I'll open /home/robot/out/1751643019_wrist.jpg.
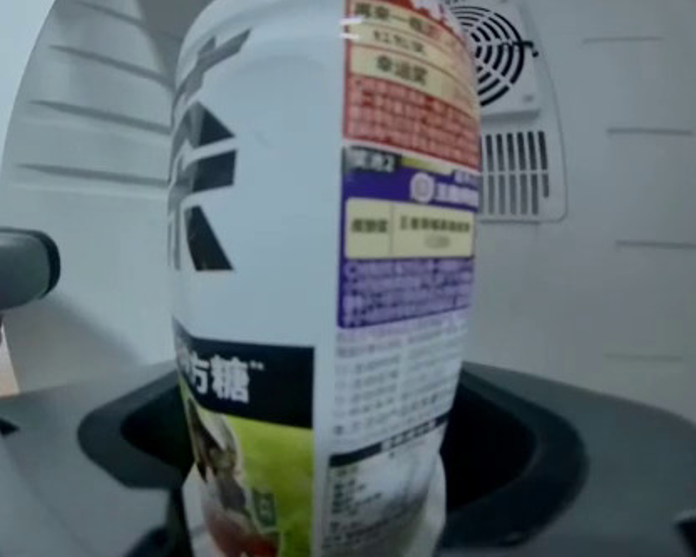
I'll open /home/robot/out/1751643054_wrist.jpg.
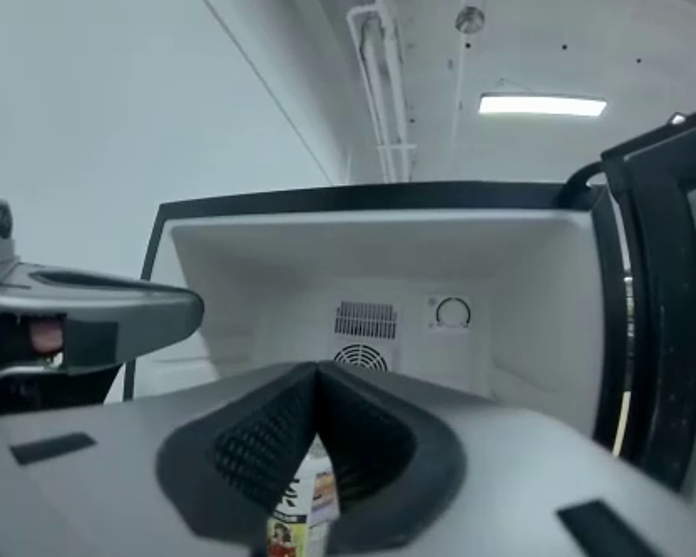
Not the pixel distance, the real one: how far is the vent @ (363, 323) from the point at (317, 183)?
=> 59.4 inches.
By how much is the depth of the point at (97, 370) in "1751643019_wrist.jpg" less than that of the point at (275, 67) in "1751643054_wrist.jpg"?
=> 36.4 inches.
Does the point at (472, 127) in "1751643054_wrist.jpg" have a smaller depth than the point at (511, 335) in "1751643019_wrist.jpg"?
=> No.
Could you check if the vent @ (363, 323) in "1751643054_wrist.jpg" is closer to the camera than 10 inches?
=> No.
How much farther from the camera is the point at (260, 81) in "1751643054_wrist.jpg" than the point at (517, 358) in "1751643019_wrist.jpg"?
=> 32.3 inches.
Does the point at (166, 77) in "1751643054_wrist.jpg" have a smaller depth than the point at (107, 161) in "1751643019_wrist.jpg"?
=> No.
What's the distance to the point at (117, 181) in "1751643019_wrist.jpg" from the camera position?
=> 4.6 inches.
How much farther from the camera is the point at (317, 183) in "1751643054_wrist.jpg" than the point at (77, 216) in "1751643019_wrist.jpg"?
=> 61.8 inches.
